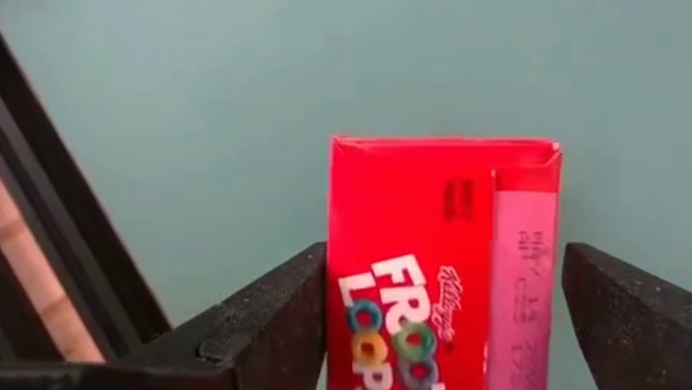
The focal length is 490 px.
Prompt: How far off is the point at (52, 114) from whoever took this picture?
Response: 23.9 cm

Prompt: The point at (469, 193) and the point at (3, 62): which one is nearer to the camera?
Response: The point at (469, 193)

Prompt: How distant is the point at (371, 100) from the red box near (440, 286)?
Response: 13.5 cm

